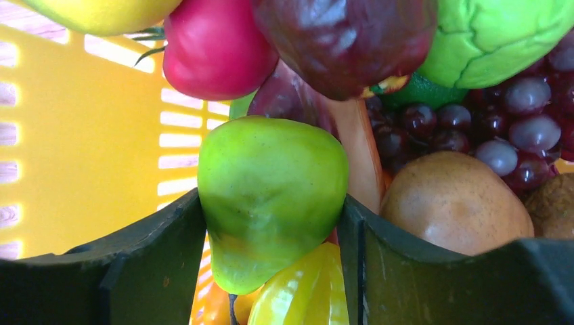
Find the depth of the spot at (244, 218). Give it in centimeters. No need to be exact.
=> It's about 11cm away.
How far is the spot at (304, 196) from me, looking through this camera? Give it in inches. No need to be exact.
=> Depth: 4in.
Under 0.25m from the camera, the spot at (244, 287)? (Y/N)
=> Y
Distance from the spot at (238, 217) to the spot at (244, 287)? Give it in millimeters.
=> ~44mm
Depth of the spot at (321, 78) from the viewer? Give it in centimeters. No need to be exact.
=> Roughly 11cm.
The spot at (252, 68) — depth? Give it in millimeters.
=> 156mm, roughly.
